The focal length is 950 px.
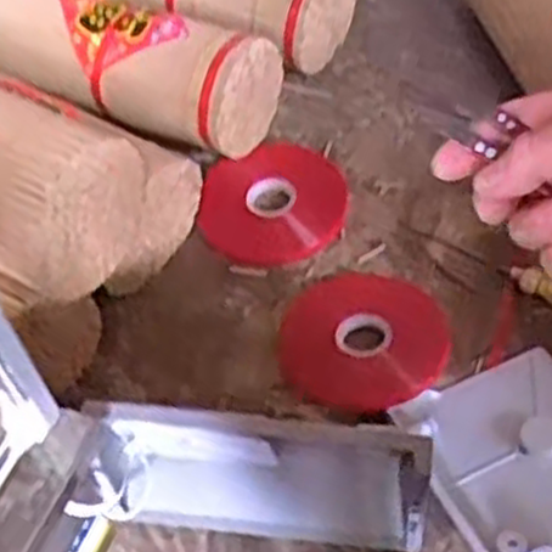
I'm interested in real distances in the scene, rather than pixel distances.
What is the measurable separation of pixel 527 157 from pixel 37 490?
42.1 centimetres

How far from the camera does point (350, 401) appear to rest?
0.856 metres

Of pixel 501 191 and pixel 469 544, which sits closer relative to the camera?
pixel 501 191

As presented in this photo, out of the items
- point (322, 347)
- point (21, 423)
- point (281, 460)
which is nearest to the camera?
point (21, 423)

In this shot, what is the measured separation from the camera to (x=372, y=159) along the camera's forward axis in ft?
3.626

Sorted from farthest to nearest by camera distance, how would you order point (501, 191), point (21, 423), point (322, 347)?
point (322, 347) → point (21, 423) → point (501, 191)

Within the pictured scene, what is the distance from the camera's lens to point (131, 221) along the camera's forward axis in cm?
87.9

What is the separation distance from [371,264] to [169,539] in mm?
347

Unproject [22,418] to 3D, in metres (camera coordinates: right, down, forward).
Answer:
(-0.173, 0.099, 0.667)

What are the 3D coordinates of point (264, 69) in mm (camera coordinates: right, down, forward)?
(-10, -215, 1022)

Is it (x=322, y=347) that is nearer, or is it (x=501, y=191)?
(x=501, y=191)

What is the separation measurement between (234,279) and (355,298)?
0.414 feet

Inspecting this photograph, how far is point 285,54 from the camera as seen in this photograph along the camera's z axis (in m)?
1.095

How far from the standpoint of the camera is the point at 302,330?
2.903 feet

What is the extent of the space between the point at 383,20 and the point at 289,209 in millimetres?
357

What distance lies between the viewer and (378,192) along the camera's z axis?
40.72 inches

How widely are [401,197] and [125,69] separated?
312 millimetres

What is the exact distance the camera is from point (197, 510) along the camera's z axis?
0.779 m

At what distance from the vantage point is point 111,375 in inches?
34.70

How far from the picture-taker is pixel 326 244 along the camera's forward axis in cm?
100.5

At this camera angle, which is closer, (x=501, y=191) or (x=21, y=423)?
(x=501, y=191)

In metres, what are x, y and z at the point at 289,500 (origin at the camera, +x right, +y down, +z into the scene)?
(0.012, 0.182, 0.762)

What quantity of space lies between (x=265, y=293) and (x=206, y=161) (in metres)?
0.177
